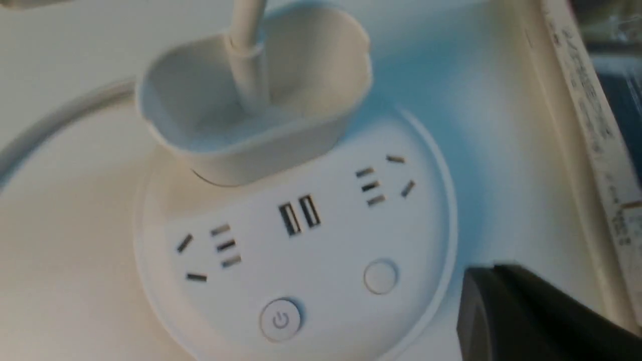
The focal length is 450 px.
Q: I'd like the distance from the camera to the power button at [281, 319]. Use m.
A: 0.187 metres
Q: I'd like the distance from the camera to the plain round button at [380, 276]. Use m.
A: 0.193 metres
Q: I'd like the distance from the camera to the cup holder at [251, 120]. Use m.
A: 0.197 metres
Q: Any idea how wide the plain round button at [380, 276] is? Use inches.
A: 0.6 inches
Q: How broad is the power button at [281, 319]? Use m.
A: 0.016 metres
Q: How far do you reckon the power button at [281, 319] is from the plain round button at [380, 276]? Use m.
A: 0.045 metres
